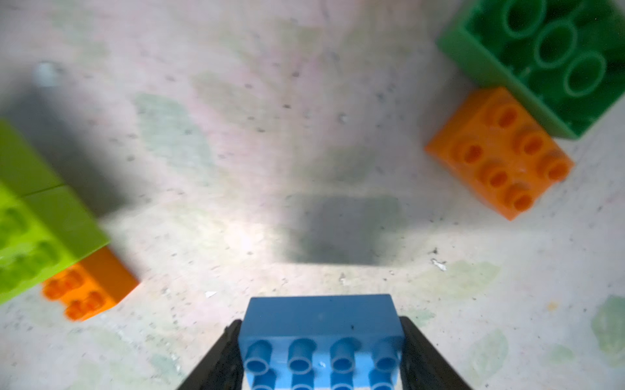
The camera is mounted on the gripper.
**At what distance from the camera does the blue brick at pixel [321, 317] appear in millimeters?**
Approx. 85 millimeters.

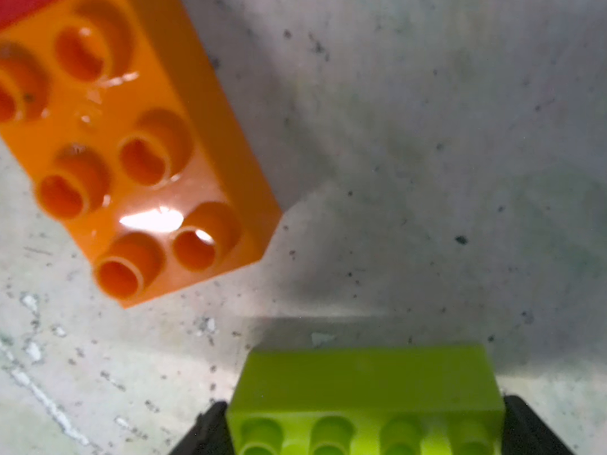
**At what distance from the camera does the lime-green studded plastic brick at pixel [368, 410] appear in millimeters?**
Approx. 88 millimeters.

